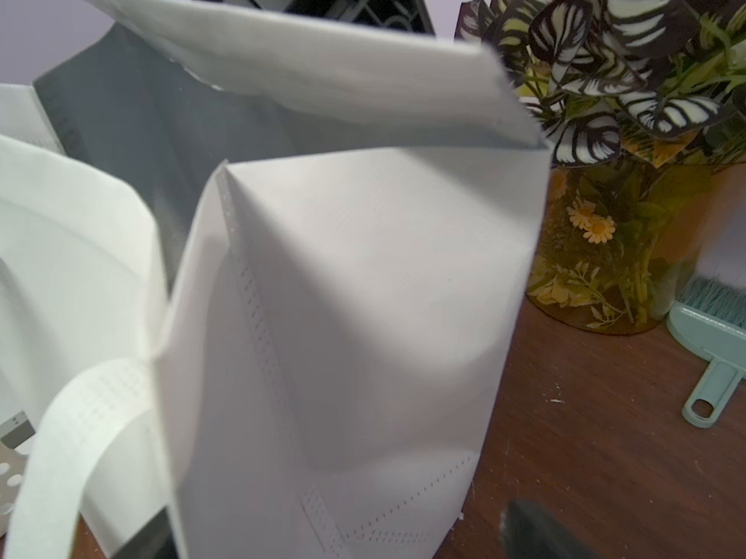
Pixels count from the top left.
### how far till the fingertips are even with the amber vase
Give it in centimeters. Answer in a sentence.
To be level with the amber vase, the gripper must still advance 25.3 centimetres.

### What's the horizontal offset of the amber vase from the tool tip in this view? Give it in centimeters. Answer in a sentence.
Laterally, the amber vase lies away from the gripper tips by 24.0 centimetres right.

